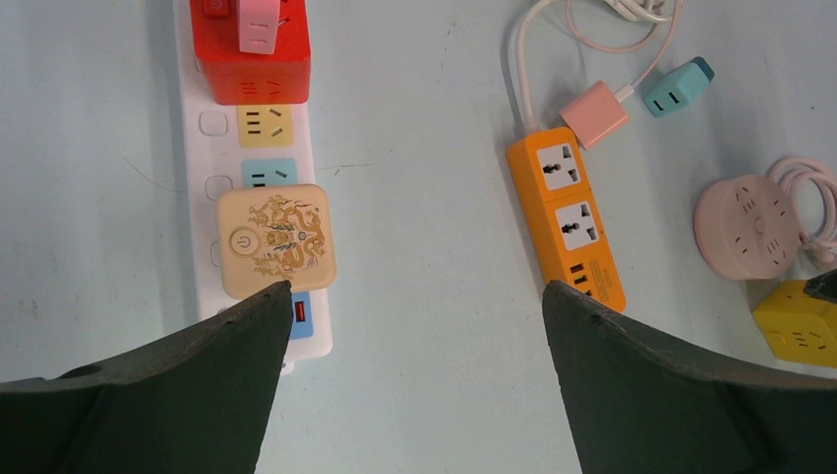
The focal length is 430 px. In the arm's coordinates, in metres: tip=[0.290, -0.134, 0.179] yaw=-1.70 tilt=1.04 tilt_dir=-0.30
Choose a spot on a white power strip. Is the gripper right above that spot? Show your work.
White power strip: at (198, 212)
Spot straight below the gripper: (354, 297)
Offset right in the image ≈ -0.103 m
Offset up in the image ≈ 0.052 m
Image right, in the arm's axes = (cos(yaw), sin(yaw)) = (cos(-1.70), sin(-1.70)) = (-0.129, -0.992)
Image up, in the arm's axes = (-sin(yaw), cos(yaw)) = (0.992, -0.129)
Move = offset right * image right + offset up * image up = -0.103 * (-0.129, -0.992) + 0.052 * (0.992, -0.129) = (0.065, 0.095) m
Goal = tip + move = (0.290, -0.134) + (0.065, 0.095) = (0.355, -0.039) m
Distance to move = sqrt(0.065^2 + 0.095^2) = 0.115 m
Lined up (within 0.02 m)? 0.115 >= 0.02, so no
